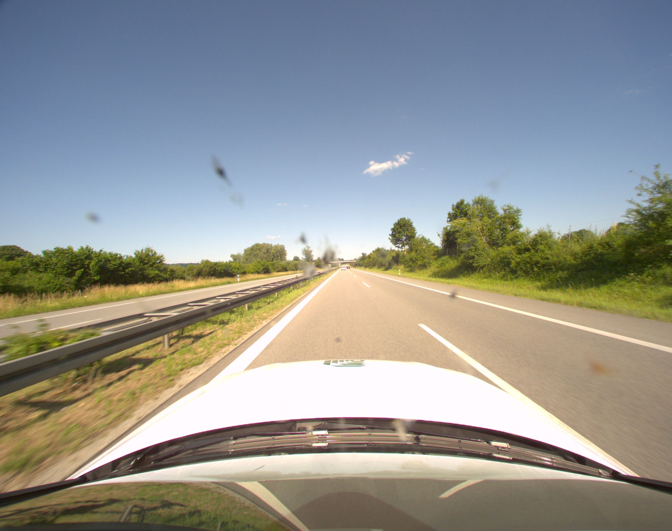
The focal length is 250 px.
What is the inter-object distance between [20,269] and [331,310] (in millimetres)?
29462

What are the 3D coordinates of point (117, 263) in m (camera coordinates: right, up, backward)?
(-23.52, 0.07, -26.45)

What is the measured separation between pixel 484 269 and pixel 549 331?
1895cm

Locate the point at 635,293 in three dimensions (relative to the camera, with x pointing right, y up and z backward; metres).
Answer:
(11.53, -1.14, -9.83)

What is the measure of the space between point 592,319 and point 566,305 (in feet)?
9.34

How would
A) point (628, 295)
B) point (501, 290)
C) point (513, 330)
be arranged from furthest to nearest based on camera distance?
point (501, 290)
point (628, 295)
point (513, 330)

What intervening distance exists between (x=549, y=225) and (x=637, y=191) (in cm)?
1079

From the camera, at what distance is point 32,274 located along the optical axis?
21.3m

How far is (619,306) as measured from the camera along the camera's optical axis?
8.05m

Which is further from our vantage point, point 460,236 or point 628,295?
point 460,236

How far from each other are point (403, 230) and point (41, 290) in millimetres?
51041

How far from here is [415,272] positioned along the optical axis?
136 ft

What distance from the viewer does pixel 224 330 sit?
19.5 ft

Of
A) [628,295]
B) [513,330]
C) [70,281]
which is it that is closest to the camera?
[513,330]

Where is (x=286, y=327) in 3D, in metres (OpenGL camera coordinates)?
(-1.39, -1.59, -6.40)

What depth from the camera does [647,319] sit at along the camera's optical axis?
264 inches

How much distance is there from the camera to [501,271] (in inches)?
772

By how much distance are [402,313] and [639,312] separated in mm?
6898

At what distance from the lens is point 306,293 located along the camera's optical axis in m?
14.3

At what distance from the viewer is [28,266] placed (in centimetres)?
2146

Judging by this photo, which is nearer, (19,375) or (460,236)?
(19,375)

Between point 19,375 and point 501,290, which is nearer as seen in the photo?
point 19,375

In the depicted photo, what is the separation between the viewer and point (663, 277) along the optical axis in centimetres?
987
